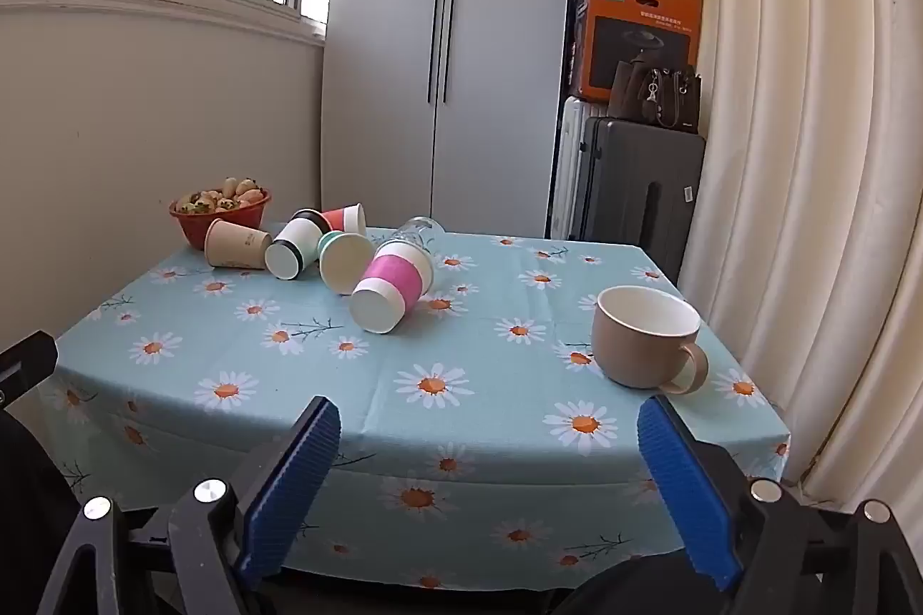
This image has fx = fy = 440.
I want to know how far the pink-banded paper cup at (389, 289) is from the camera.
about 0.430 m
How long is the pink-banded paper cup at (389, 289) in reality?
about 0.087 m
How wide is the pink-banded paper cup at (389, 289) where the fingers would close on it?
about 0.057 m
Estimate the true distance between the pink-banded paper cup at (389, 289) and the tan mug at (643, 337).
about 0.244 m
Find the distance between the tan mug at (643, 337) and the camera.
about 0.346 m
